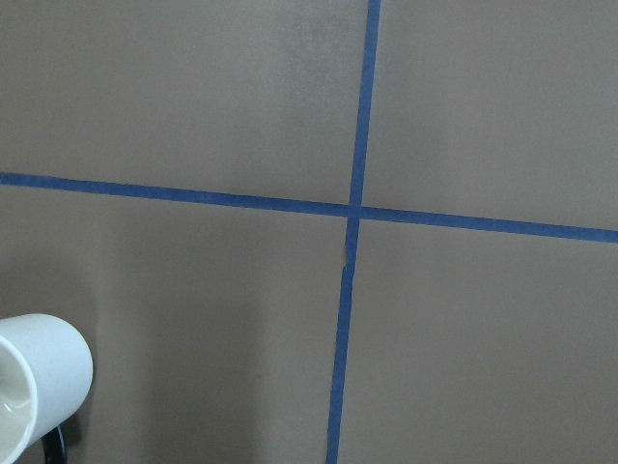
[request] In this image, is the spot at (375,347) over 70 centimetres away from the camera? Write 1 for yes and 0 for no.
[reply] 0
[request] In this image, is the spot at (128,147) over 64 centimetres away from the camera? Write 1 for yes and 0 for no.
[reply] 0
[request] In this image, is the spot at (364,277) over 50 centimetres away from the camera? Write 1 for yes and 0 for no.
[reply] 0
